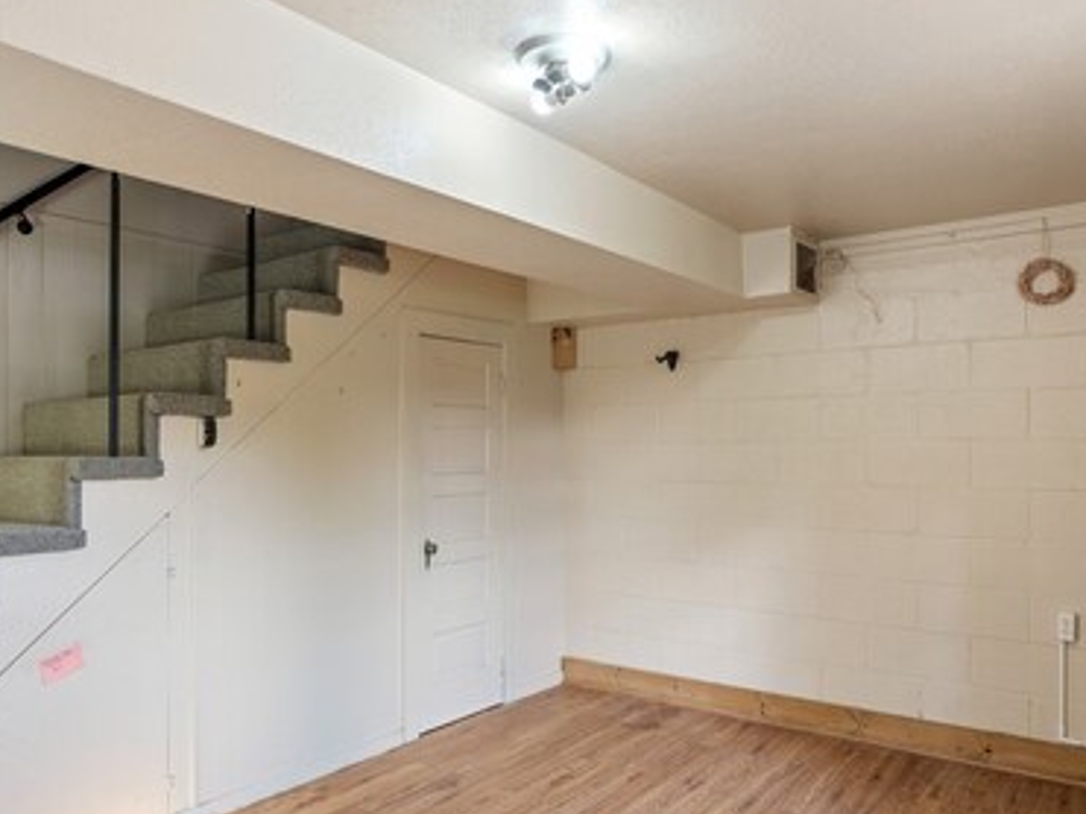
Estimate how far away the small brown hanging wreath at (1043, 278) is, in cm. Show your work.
Edge pixels: (1017, 281), (1078, 281)
Actual size ≈ 25.8 cm
Size in pixels = 1078 - 1017 = 61 px
Focal length ≈ 830 px
Distance from the camera = focal length × actual size / size in pixels = 830 × 25.8 / 61 = 351.0 cm
